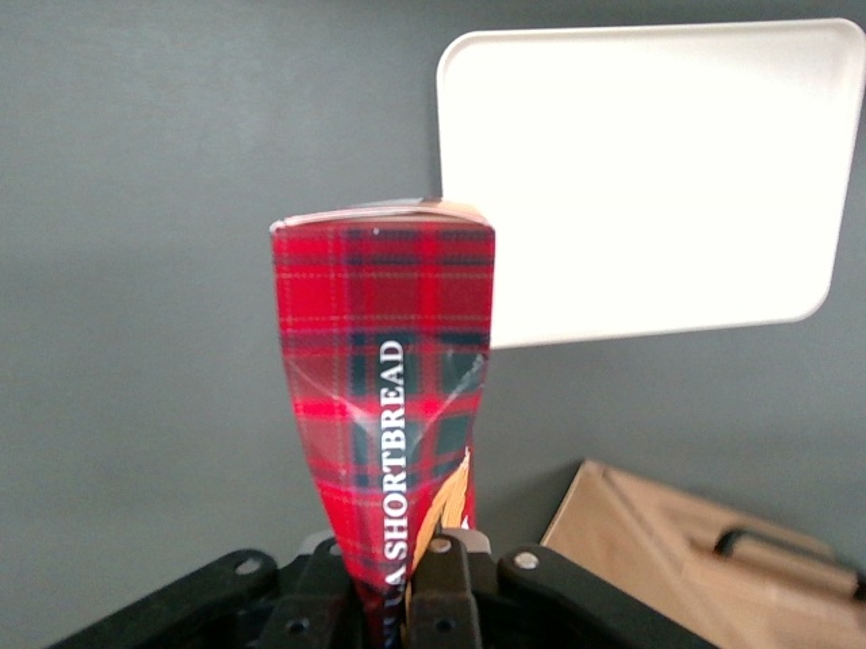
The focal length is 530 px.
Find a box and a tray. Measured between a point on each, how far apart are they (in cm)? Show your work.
Box: at (386, 404), depth ~ 9.3 cm
Tray: at (648, 176), depth ~ 47.7 cm
Offset in the image plane ~ 25.5 cm
Depth offset = 47.7 - 9.3 = 38.4 cm
Distance = sqrt(offset in the image plane**2 + depth offset**2) = sqrt(25.5**2 + 38.4**2) = 46.1 cm
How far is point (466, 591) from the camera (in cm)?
9.5
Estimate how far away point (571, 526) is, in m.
0.527
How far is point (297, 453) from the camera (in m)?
0.515
